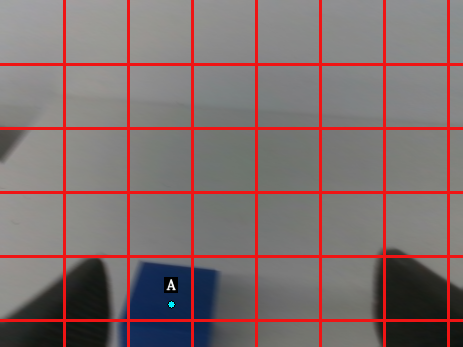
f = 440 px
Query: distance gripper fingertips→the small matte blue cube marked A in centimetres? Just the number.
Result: 15.2
